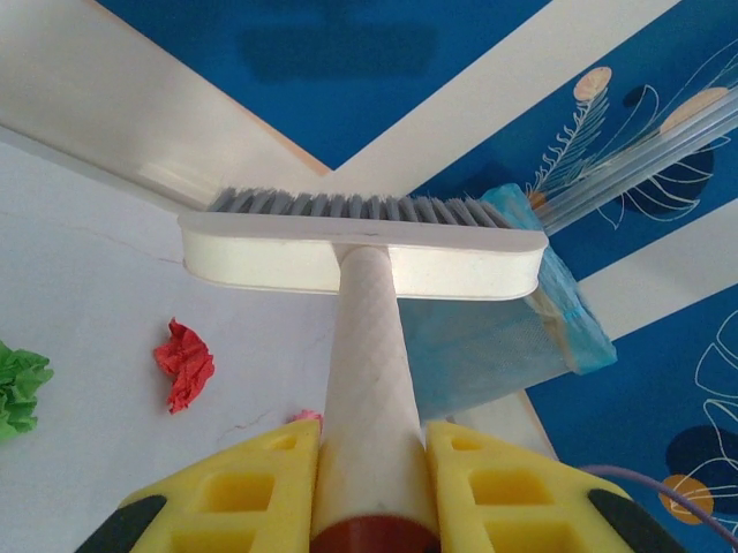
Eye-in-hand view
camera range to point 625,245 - 73 centimetres
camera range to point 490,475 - 7 centimetres
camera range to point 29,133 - 39 centimetres
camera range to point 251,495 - 8 centimetres
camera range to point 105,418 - 31 centimetres
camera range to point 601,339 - 50 centimetres
